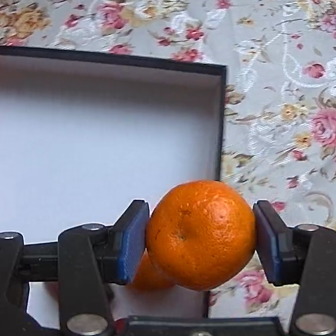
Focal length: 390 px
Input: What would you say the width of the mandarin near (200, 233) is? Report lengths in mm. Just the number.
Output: 38
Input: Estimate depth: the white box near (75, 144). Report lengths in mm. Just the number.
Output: 237
